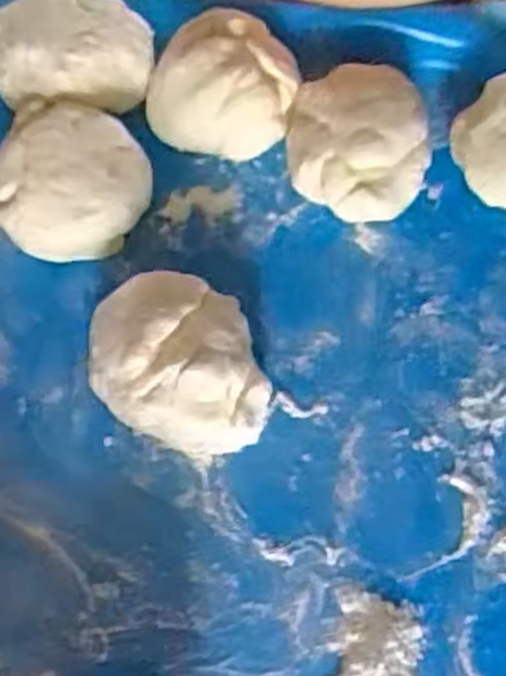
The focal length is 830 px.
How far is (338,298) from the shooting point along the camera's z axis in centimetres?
48.3

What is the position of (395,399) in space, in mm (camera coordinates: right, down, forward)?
(78, 34, 454)

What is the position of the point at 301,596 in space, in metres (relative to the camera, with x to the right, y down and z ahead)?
(0.025, 0.134, 0.418)

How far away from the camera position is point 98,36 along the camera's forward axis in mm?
496

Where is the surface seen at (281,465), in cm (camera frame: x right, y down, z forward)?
(1.6, 6.9, 44.5)

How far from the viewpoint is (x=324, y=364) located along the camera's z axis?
0.467 metres

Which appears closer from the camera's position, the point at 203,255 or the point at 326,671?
the point at 326,671

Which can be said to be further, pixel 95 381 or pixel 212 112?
pixel 212 112

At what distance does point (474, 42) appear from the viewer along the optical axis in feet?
1.715

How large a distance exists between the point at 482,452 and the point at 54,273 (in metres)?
0.262

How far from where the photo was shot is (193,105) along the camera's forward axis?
1.594 ft

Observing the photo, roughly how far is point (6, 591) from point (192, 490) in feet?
0.360

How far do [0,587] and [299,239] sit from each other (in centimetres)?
25.5

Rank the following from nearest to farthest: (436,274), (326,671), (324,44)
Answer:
(326,671) < (436,274) < (324,44)

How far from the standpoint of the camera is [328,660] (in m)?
0.405

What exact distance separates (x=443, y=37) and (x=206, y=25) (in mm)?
142

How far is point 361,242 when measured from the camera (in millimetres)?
492

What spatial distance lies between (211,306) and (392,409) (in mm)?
113

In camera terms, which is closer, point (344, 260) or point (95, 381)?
point (95, 381)

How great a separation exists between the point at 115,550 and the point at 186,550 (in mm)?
38

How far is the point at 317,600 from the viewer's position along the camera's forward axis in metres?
0.417

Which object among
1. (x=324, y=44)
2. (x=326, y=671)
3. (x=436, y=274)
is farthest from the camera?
(x=324, y=44)

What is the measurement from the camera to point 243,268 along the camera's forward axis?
0.494m
